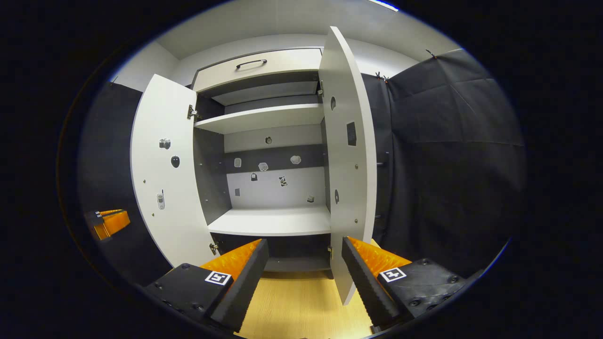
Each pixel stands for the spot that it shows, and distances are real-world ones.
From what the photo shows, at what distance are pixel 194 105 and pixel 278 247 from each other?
800 mm

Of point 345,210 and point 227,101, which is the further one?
point 227,101

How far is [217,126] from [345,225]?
23.01 inches

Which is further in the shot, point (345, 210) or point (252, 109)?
point (252, 109)

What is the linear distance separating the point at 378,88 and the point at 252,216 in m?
1.24

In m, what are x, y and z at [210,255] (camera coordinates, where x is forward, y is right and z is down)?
(0.429, -0.363, 0.372)

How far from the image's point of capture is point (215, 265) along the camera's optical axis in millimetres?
81

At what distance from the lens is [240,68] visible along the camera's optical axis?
36.8cm

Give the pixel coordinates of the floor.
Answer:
(302, 305)

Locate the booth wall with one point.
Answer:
[447,151]

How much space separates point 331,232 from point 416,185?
770mm

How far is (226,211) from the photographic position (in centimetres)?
66.6

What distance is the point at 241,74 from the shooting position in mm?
373

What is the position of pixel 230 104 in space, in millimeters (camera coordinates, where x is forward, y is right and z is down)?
(642, -373, -406)

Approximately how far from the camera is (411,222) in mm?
834

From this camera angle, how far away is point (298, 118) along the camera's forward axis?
0.56 metres

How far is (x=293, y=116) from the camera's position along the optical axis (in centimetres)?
52.0

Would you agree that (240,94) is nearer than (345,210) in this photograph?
No

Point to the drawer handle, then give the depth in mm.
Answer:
(251, 62), 370 mm

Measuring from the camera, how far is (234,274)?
7.5cm
